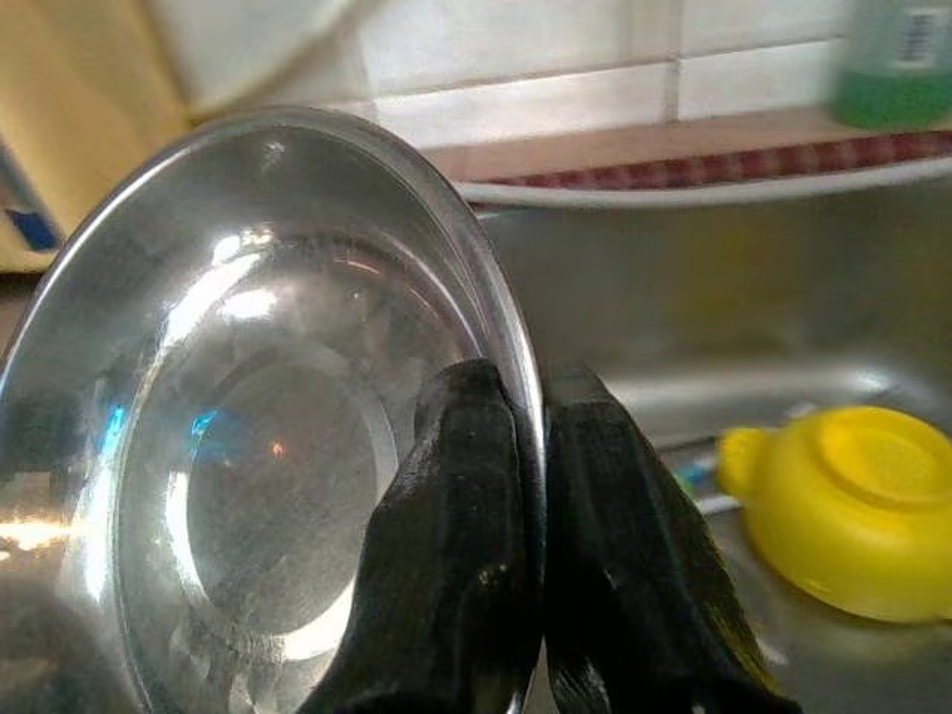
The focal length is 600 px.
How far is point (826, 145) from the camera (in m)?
0.328
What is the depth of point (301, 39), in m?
0.360
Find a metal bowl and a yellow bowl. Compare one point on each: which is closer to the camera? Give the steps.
Metal bowl: pixel (232, 338), depth: about 16.1 cm
Yellow bowl: pixel (844, 491), depth: about 27.5 cm
Depths: 16.1 < 27.5
Closer: metal bowl
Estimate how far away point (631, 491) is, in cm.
6.4
